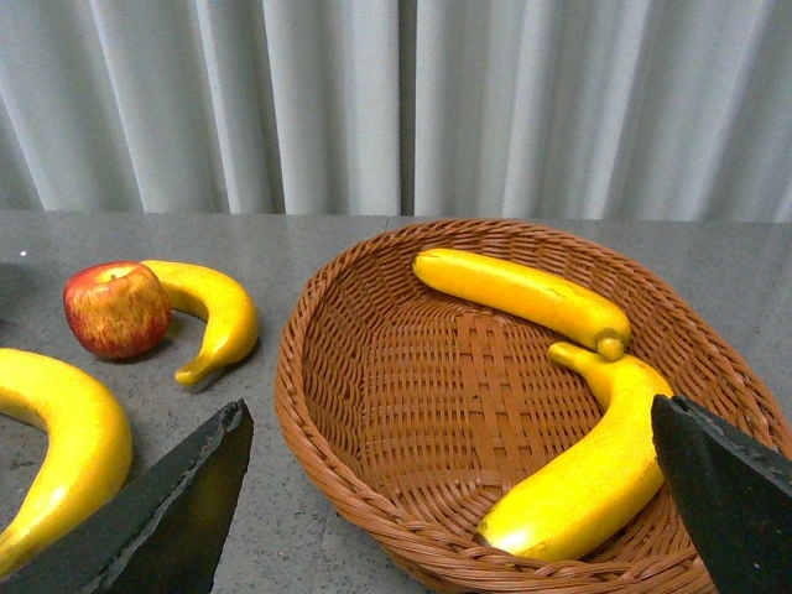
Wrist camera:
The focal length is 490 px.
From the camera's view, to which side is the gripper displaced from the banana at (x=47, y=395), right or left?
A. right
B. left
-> A.
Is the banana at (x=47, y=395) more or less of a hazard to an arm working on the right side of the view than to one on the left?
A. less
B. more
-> A.
